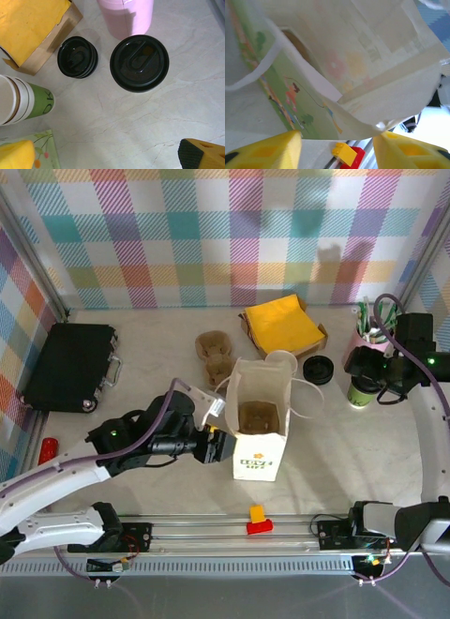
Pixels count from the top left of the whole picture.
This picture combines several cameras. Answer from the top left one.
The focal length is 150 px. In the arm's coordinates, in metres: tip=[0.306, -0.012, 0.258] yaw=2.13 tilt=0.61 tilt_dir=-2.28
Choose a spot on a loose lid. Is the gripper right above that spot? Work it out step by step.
Loose lid: pixel (78, 57)
Spot straight below the gripper: (129, 120)
Offset right in the picture ≈ -0.109 m
Offset up in the picture ≈ 0.144 m
Picture right, in the arm's axes = (cos(yaw), sin(yaw)) = (cos(2.13), sin(2.13)) = (-0.531, 0.848)
Picture up, in the arm's axes = (-sin(yaw), cos(yaw)) = (-0.848, -0.531)
Move = offset right * picture right + offset up * picture up = -0.109 * (-0.531, 0.848) + 0.144 * (-0.848, -0.531) = (-0.064, -0.169) m
New position = tip + move = (0.306, -0.012) + (-0.064, -0.169) = (0.242, -0.181) m
Distance to move = sqrt((-0.064)^2 + (-0.169)^2) = 0.181 m
Lined up (within 0.02 m)? 0.181 >= 0.02, so no
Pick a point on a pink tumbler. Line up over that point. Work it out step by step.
Pink tumbler: pixel (128, 17)
Spot straight below the gripper: (129, 120)
Offset right in the picture ≈ 0.010 m
Offset up in the picture ≈ 0.179 m
Picture right, in the arm's axes = (cos(yaw), sin(yaw)) = (cos(2.13), sin(2.13)) = (-0.531, 0.848)
Picture up, in the arm's axes = (-sin(yaw), cos(yaw)) = (-0.848, -0.531)
Move = offset right * picture right + offset up * picture up = 0.010 * (-0.531, 0.848) + 0.179 * (-0.848, -0.531) = (-0.157, -0.087) m
New position = tip + move = (0.306, -0.012) + (-0.157, -0.087) = (0.149, -0.099) m
Distance to move = sqrt((-0.157)^2 + (-0.087)^2) = 0.179 m
Already lined up (within 0.02 m)? 0.179 >= 0.02, so no
